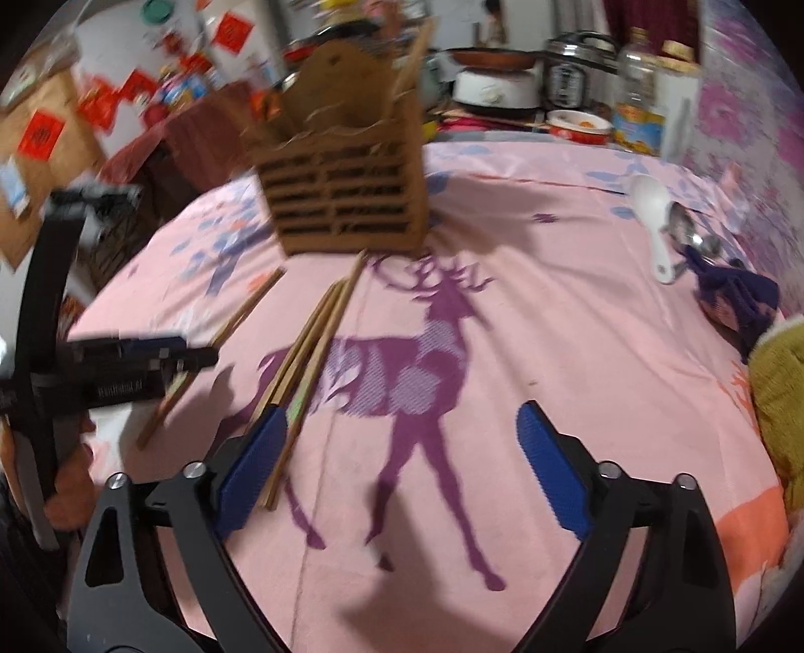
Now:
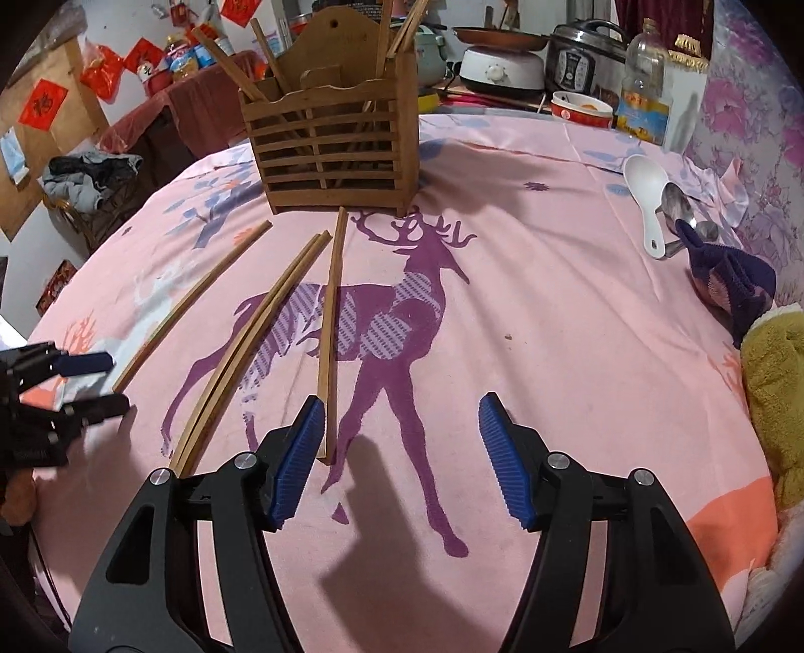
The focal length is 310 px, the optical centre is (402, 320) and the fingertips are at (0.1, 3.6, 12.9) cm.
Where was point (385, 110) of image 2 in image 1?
[394, 153]
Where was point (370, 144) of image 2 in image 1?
[380, 188]
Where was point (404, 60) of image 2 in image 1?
[409, 99]
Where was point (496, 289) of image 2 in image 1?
[517, 334]
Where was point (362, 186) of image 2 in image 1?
[374, 231]
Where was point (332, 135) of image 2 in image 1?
[342, 180]
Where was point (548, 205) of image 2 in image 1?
[559, 239]
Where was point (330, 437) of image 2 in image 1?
[371, 493]
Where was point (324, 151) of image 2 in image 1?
[334, 196]
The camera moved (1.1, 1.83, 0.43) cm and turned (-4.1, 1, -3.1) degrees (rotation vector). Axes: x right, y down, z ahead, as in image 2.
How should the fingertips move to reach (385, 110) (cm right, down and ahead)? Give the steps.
Same point in image 1: (394, 153)
Lens distortion: too large to triangulate
Depth by eye: about 18.6 cm
Right of the camera: about -1.2 cm
Down from the camera: about -15.2 cm
Offset = (right, down, depth) - fingertips = (-1.2, -15.2, 18.6) - (0.1, 3.6, 12.9) = (-1.3, -18.8, 5.7) cm
Between the fingers? no
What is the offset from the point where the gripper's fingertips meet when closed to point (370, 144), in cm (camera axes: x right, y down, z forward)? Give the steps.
Same point in image 1: (380, 188)
Lens distortion: too large to triangulate
Depth by eye: about 21.5 cm
Right of the camera: about -2.5 cm
Down from the camera: about -13.8 cm
Offset = (right, down, depth) - fingertips = (-2.5, -13.8, 21.5) - (0.1, 3.6, 12.9) = (-2.6, -17.4, 8.6) cm
Between the fingers? no
